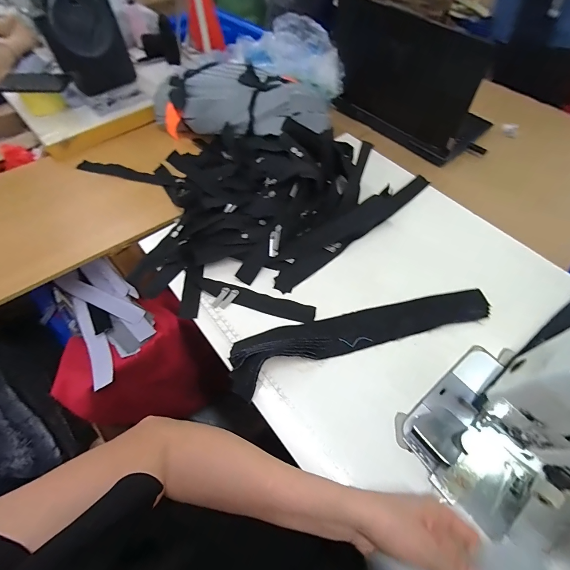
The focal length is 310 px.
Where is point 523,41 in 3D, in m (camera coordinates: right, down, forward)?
(0.889, -0.910, 1.151)

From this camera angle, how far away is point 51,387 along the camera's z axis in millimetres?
543

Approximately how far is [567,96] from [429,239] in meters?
1.83

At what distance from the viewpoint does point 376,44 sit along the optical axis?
735mm

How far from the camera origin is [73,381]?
55.6 cm

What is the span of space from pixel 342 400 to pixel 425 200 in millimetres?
428

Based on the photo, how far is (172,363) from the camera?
70.1 centimetres

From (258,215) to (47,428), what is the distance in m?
0.52

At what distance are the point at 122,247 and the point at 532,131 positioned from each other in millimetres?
967

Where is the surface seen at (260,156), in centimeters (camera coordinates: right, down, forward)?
(-4.9, -25.7, 61.5)

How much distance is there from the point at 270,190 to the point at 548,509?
568 millimetres

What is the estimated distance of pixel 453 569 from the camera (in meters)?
0.28

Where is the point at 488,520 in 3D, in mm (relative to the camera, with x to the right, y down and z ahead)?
(227, 264, 345)

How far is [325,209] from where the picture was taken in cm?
53.0

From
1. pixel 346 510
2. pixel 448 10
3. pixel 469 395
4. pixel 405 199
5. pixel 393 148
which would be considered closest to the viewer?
pixel 346 510

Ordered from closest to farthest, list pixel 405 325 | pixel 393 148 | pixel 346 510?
pixel 346 510
pixel 405 325
pixel 393 148

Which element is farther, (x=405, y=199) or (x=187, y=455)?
(x=405, y=199)

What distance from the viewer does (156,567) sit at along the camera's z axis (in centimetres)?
26.7

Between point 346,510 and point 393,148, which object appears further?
point 393,148

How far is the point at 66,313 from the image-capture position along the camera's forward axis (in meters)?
0.64

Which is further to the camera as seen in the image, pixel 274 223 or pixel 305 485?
pixel 274 223

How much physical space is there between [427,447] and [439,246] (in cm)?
35.2

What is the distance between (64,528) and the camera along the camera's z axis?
0.19m
